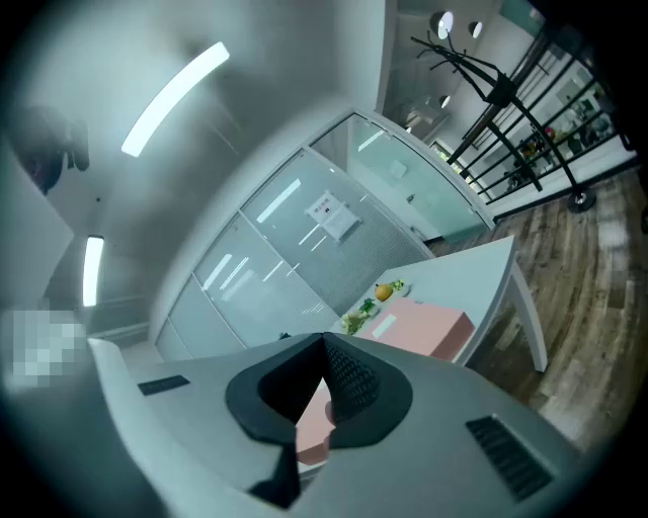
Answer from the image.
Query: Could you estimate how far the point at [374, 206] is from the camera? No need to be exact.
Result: It's 1.5 m away.
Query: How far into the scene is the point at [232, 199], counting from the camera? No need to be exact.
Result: That's 1.7 m.
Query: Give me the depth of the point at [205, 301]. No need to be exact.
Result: About 1.7 m.
